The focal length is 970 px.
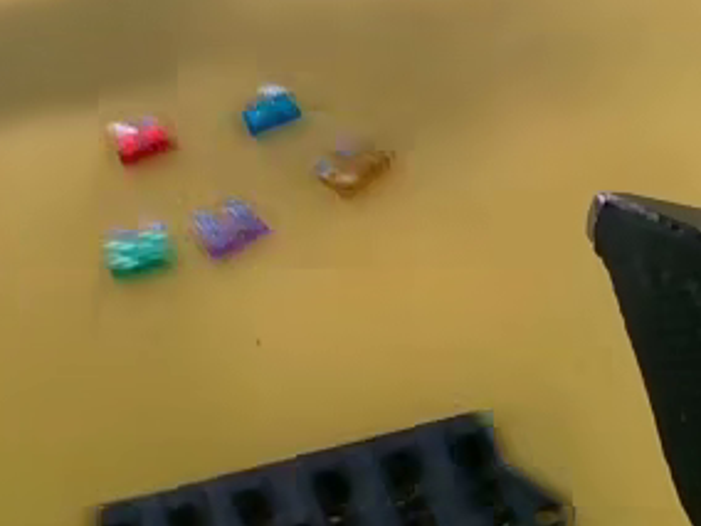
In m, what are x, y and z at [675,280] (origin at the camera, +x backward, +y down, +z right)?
(-0.096, 0.001, 0.029)

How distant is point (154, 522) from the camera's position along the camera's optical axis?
0.712 ft

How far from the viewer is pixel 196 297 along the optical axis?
295 millimetres

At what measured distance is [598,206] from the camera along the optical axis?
0.369 feet

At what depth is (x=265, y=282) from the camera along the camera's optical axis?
0.295 metres

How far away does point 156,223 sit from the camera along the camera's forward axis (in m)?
0.315

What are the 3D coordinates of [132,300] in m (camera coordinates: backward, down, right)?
(-0.297, 0.012, -0.067)

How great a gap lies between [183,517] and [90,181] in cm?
15.1

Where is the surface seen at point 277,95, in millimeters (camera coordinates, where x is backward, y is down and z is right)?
(-338, -59, -25)

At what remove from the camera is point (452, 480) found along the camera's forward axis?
0.712 ft

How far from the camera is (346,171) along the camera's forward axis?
0.315 m

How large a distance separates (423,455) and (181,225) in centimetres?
12.7

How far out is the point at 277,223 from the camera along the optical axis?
0.309m

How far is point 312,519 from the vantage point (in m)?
0.213
